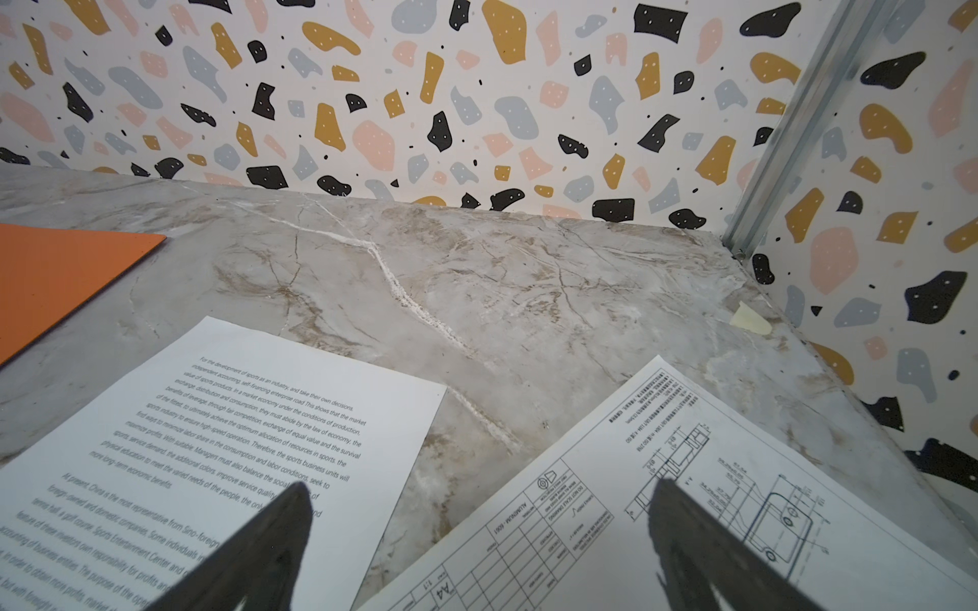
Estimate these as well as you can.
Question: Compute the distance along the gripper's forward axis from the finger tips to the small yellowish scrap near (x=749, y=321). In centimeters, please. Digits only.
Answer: 21

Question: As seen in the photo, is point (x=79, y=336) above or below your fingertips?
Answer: above

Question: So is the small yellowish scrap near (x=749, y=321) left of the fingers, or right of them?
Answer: right

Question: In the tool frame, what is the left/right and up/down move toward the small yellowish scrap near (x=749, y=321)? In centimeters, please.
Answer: right: 25 and down: 7

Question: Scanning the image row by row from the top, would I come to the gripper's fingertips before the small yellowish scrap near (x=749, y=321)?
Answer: no

